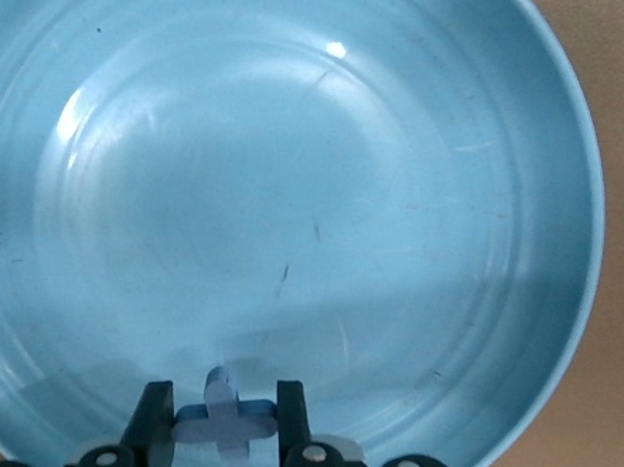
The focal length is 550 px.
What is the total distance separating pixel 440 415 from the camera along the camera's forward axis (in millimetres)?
181

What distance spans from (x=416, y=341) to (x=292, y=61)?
3.82 inches

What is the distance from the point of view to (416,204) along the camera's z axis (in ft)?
0.565

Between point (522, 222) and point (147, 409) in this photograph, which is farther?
point (522, 222)

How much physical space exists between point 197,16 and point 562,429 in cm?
18.4

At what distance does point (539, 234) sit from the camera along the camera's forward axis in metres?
0.167

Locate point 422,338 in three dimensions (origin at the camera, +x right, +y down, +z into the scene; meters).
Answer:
(0.035, 0.034, 0.182)

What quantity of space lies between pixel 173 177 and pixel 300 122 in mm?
43

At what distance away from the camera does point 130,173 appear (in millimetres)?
166

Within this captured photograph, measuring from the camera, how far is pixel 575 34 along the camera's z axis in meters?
0.166

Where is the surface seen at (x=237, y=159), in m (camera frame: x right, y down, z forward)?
(-0.023, -0.023, 0.166)

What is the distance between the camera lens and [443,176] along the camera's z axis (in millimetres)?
170

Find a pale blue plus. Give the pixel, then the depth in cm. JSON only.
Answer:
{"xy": [224, 421], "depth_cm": 15.1}

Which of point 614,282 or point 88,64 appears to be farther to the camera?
point 614,282

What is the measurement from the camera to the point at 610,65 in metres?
0.169

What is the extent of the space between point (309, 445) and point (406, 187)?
0.084 meters

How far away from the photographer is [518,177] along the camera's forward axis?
0.166 metres

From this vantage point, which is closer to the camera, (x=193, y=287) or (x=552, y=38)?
(x=552, y=38)
